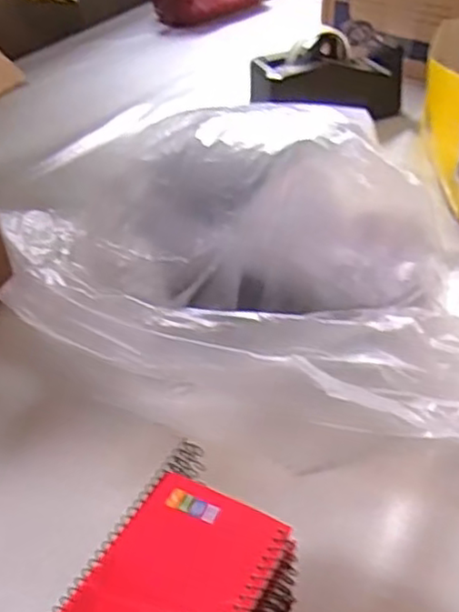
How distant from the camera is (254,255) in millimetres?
535

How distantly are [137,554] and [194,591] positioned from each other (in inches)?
1.54

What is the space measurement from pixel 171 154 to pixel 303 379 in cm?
24.0

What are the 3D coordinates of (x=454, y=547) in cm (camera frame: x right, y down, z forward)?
(15.4, 16.5, 45.1)

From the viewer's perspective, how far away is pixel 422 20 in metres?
0.986

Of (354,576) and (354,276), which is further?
(354,276)

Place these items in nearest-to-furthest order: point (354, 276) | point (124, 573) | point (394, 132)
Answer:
1. point (124, 573)
2. point (354, 276)
3. point (394, 132)

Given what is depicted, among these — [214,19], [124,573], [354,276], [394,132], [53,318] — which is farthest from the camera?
[214,19]

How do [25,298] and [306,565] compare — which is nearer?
[306,565]

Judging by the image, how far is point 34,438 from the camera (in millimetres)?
544

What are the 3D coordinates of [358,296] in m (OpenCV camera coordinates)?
(0.106, -0.007, 0.559)

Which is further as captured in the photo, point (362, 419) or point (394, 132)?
point (394, 132)

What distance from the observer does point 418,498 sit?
483mm

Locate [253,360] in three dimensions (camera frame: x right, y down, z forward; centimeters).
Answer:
(1.5, 3.6, 43.2)

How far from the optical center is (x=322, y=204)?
21.52 inches

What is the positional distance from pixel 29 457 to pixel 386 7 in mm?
831

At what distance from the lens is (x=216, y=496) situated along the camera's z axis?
1.254ft

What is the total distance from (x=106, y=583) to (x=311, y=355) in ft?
0.664

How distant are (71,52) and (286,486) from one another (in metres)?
0.928

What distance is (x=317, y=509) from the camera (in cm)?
47.9

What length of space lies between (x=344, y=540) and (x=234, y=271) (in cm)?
21.7

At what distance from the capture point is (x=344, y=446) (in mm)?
518

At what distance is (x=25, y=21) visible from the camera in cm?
120.4
